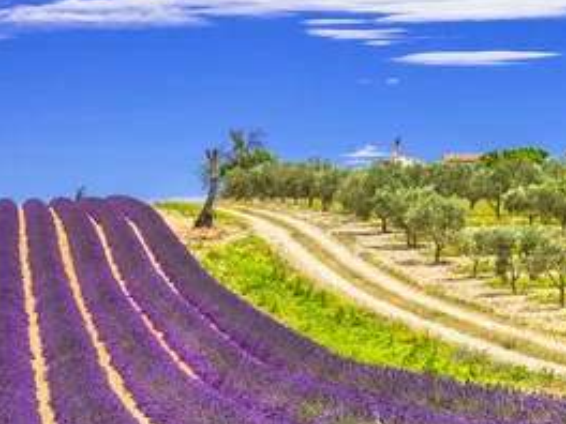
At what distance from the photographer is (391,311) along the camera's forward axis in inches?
1811

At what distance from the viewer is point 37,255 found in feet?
171

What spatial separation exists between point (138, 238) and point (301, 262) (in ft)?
27.9

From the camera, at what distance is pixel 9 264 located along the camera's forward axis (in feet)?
163

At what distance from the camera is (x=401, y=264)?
203 feet

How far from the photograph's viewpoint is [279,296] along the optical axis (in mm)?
48307

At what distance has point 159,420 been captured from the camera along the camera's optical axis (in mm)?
23429

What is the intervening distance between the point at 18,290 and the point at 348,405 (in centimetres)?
2807

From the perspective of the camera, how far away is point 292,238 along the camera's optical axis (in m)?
66.9

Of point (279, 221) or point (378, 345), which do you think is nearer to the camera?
point (378, 345)

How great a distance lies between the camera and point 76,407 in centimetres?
2446

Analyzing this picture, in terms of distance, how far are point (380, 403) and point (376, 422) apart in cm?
222

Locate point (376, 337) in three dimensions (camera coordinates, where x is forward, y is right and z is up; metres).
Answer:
(39.47, 3.45, -4.65)

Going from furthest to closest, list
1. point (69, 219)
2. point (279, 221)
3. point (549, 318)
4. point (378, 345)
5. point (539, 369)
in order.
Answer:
point (279, 221) → point (69, 219) → point (549, 318) → point (378, 345) → point (539, 369)

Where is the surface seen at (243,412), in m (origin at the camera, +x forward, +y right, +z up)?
(20.92, -0.75, -3.89)

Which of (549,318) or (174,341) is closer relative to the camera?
(174,341)

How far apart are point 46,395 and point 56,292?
15151 mm

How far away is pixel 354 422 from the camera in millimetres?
17831

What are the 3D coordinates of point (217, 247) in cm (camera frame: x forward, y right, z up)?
(5753, -341, -189)

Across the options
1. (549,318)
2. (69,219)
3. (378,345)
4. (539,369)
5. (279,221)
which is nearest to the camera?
(539,369)

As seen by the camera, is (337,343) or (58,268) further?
(58,268)

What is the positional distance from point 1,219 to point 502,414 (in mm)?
50854

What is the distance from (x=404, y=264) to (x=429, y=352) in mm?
26788
